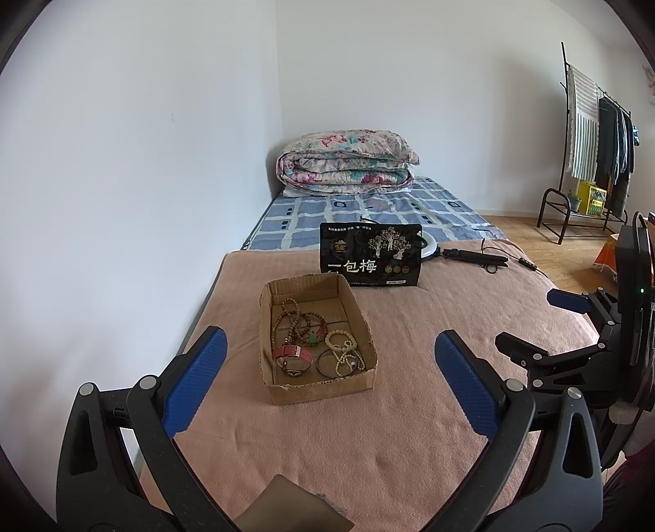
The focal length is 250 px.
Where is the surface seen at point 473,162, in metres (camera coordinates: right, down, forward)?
(1.121, -0.745, 1.626)

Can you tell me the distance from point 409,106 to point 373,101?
262 millimetres

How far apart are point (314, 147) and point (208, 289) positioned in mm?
859

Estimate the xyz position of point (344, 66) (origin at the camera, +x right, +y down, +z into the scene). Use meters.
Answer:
(0.104, -1.263, 1.316)

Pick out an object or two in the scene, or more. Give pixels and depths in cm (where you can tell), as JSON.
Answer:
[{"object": "clothes rack", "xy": [601, 143]}, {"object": "folded floral quilt", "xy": [348, 161], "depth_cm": 121.4}, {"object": "blue checked sheet", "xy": [368, 213], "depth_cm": 104.9}, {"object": "peach blanket", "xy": [368, 429], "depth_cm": 30.1}, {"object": "black snack pouch", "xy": [370, 254], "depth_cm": 57.4}, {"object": "wooden floor", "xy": [544, 241], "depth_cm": 141.5}]

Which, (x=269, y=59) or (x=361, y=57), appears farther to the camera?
(x=361, y=57)

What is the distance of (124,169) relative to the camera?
28.7cm

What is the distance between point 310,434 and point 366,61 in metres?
1.87

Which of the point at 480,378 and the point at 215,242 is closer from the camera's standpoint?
the point at 480,378

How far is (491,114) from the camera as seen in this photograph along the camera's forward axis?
1411mm

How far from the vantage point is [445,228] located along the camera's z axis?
90.1 cm

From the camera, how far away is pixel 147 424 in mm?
44

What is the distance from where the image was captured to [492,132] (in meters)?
1.49

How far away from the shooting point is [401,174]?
1.26 meters

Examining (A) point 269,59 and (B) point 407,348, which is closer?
(B) point 407,348

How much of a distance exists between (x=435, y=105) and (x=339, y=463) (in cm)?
194.0

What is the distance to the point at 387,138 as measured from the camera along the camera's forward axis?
115.4 cm

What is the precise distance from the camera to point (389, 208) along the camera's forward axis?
3.592ft
